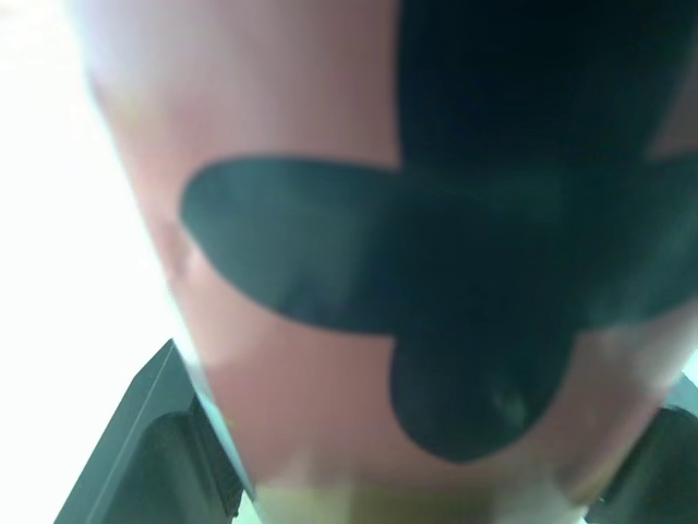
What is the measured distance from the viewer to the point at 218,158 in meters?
0.056

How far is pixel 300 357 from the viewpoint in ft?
0.222

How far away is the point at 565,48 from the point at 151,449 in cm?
7.6

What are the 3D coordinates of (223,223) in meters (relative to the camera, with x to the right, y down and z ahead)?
(-0.018, -0.005, 0.060)

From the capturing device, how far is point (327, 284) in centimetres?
6.1

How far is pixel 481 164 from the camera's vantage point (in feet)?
0.167

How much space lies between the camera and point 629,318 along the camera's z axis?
0.064m

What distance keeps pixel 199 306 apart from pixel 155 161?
0.024m

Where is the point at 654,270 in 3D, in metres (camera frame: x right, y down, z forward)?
(0.045, 0.002, 0.061)

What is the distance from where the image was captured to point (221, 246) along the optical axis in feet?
0.204

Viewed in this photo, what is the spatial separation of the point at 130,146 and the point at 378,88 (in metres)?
0.038

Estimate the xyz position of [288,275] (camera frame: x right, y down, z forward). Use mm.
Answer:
(-9, 2, 61)

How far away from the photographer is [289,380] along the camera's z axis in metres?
0.071

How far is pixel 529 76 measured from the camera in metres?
0.047

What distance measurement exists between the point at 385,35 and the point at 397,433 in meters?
0.061

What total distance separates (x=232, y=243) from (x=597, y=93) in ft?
0.162

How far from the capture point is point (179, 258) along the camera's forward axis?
67 mm

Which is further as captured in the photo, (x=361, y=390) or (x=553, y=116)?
(x=361, y=390)
